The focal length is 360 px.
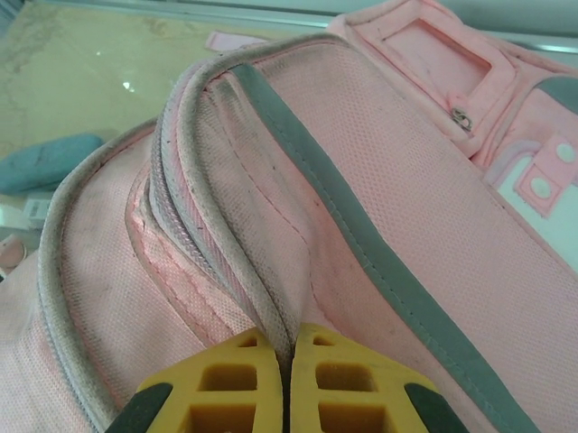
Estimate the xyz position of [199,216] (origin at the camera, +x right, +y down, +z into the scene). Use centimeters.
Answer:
(-2.0, 0.1, 8.1)

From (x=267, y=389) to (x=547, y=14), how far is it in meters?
0.470

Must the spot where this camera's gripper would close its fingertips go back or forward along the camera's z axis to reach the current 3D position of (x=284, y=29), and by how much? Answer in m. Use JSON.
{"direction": "forward", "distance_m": 0.348}

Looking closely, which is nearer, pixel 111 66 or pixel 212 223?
pixel 212 223

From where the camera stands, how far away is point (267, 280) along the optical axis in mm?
83

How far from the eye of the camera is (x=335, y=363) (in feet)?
0.235

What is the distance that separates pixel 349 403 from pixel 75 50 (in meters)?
0.660

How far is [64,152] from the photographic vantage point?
0.426 metres

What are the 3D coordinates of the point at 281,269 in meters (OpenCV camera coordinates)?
(-0.001, 0.014, 0.088)

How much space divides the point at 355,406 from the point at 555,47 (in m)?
0.420

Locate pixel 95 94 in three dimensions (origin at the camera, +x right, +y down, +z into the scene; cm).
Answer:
(-27.2, -17.0, 50.0)

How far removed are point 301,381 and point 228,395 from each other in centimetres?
1.3

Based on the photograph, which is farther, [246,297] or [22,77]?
[22,77]

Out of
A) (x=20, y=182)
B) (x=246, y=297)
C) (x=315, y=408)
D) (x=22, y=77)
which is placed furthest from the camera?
(x=22, y=77)

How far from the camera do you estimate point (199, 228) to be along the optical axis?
82 millimetres

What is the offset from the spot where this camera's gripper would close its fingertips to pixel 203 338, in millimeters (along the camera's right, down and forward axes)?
(-23, 0, 3)

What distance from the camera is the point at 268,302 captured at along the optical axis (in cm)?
8.0

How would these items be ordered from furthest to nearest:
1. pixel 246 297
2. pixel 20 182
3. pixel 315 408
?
pixel 20 182 → pixel 246 297 → pixel 315 408

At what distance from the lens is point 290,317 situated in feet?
0.269

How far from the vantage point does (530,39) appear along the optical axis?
350 mm

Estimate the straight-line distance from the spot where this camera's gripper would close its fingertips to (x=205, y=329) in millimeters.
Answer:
23

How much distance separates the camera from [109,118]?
47.6 centimetres

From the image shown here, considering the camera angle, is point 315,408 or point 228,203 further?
point 228,203

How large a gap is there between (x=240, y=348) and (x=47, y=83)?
628 millimetres

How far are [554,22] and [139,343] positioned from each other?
476mm

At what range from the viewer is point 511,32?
38.4cm
